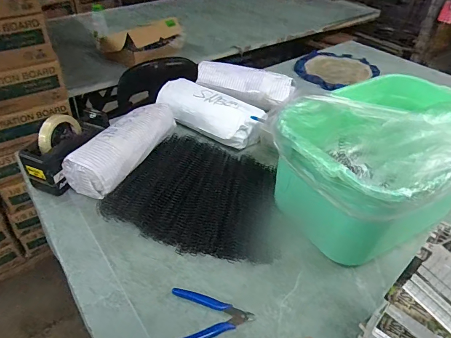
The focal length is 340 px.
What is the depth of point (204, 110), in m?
0.796
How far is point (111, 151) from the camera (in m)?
0.700
